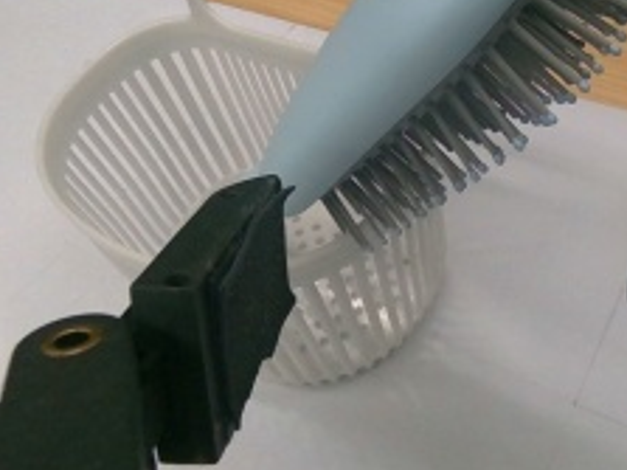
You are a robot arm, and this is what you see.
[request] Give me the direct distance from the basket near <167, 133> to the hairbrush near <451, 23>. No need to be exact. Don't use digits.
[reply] Seven inches.
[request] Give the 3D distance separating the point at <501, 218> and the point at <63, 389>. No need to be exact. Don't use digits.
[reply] Nine inches.
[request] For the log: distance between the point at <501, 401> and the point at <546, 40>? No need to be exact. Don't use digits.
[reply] Six inches.
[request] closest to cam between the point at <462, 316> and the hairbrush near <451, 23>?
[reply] The hairbrush near <451, 23>.
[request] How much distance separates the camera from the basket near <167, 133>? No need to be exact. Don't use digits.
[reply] Ten inches.
